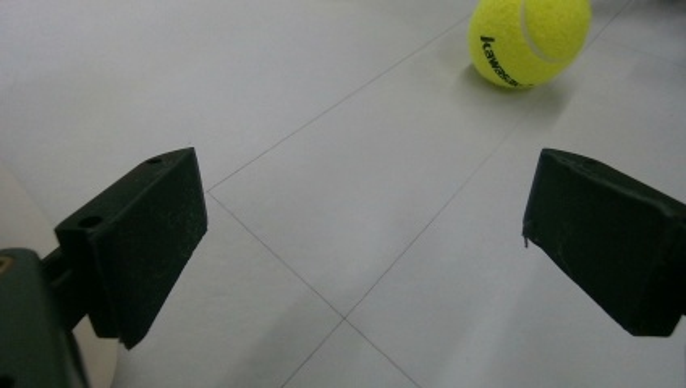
**Question:** what is distance of the spot at column 112, row 248 to the camera
(in centimeters)
**Answer:** 6.0

**Question:** The spot at column 547, row 222 or the spot at column 44, row 18, which one's closer?
**Answer:** spot at column 547, row 222

**Question:** Give me the range from the camera to the spot at column 94, row 47. (in centimeters)
**Answer:** 24.2

**Question:** please estimate depth for the spot at column 580, row 60
(in centimeters)
**Answer:** 25.8

